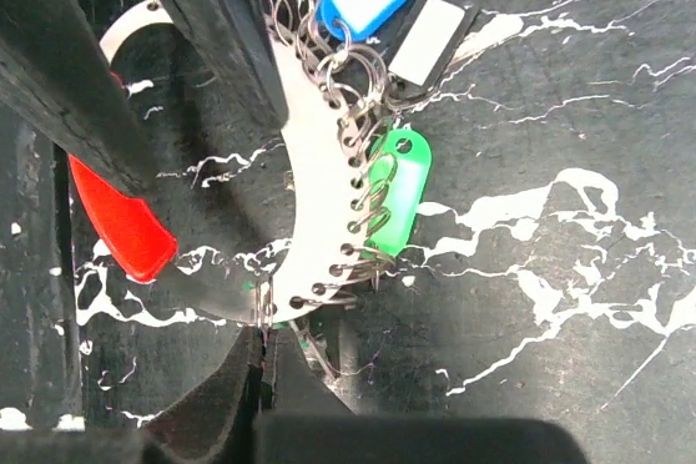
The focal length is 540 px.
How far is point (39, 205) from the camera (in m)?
0.246
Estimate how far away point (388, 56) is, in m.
0.195
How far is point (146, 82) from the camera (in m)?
0.227
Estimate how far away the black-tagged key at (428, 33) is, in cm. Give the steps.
True span ≈ 2.1 cm
Opposite edges: (404, 19), (456, 49)
Span in the image = sqrt((456 - 404)^2 + (49 - 19)^2) = 60 px
Depth = focal length * true span / span in the image = 540 * 2.1 / 60 = 18.9 cm
